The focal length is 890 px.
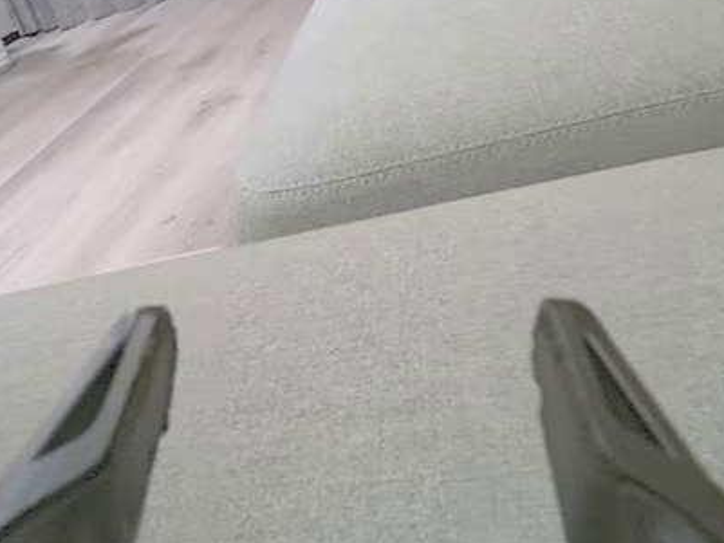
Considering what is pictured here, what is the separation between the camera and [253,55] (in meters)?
2.423

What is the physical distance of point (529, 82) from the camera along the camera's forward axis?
2.013ft

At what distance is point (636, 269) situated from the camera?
321 millimetres

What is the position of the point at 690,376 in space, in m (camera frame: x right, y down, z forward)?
(0.095, 0.030, 0.261)

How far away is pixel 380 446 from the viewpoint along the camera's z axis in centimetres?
27.1

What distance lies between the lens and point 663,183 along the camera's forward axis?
14.94 inches

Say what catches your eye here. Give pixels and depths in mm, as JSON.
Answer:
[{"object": "wooden floor", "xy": [55, 154], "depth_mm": 2111}]

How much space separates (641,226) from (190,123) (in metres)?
1.764

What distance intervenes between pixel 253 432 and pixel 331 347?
0.049 meters

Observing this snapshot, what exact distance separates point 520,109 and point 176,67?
2.122 m

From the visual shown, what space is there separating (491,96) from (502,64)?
0.128 ft

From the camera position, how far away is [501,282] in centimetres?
33.8

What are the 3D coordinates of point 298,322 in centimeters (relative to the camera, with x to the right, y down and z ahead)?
(-2.5, 2.0, 35.4)

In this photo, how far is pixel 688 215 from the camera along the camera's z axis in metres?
0.350

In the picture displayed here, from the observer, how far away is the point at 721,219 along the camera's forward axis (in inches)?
13.40
